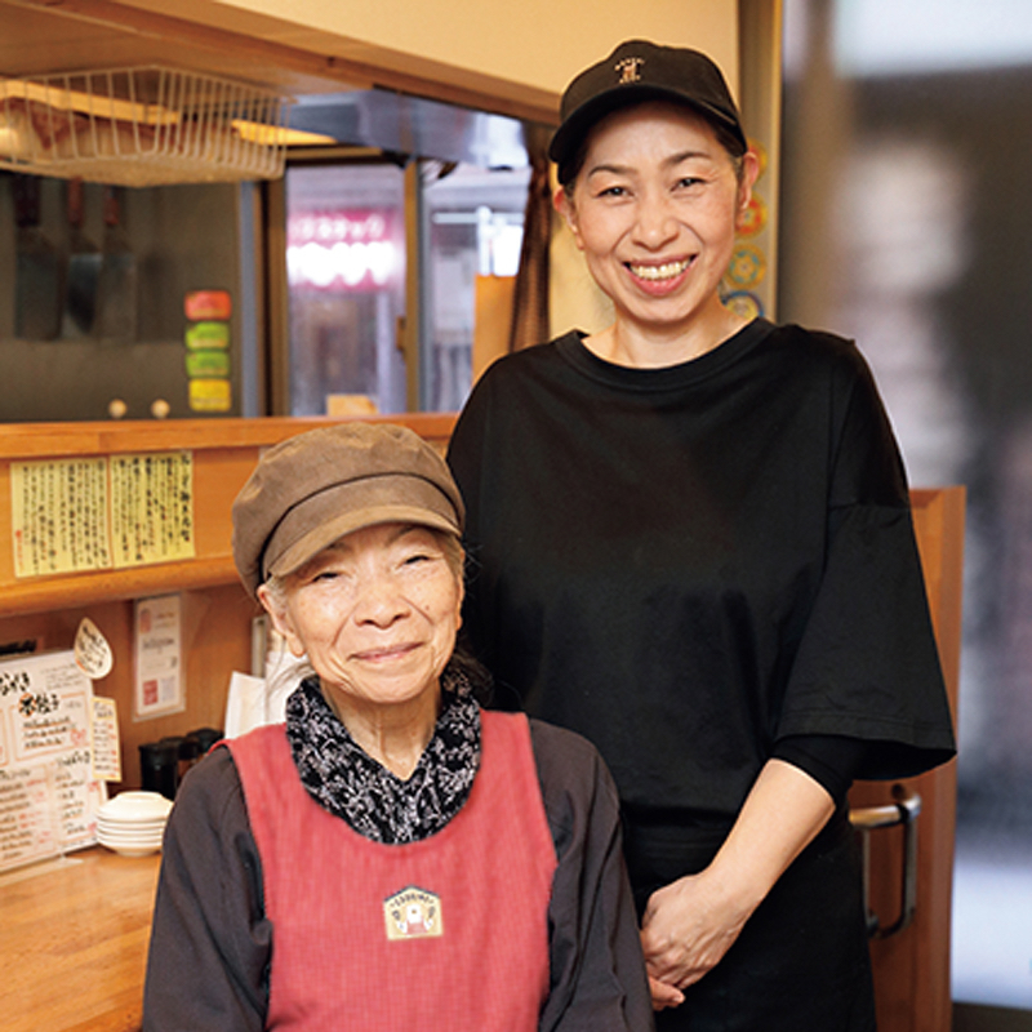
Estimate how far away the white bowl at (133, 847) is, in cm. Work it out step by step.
Edge pixels: (99, 842), (161, 842)
Physical size ≈ 8.4 cm
Size in pixels = 161 - 99 = 62 px
Focal length ≈ 1330 px
Depth = focal length · physical size / size in pixels = 1330 · 8.4 / 62 = 180.2 cm
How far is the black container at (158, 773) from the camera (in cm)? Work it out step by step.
Edge pixels: (166, 739), (167, 798)
Physical size ≈ 8.7 cm
Size in pixels = √((167 - 166)² + (798 - 739)²) = 59 px
Depth = focal length · physical size / size in pixels = 1330 · 8.7 / 59 = 196.1 cm
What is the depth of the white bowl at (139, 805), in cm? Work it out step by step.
Edge pixels: (100, 806), (171, 806)
Physical size ≈ 9.8 cm
Size in pixels = 171 - 100 = 71 px
Depth = focal length · physical size / size in pixels = 1330 · 9.8 / 71 = 183.6 cm
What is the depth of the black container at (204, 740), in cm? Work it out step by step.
Edge pixels: (198, 750), (222, 731)
Physical size ≈ 4.7 cm
Size in pixels = √((222 - 198)² + (750 - 731)²) = 31 px
Depth = focal length · physical size / size in pixels = 1330 · 4.7 / 31 = 201.6 cm
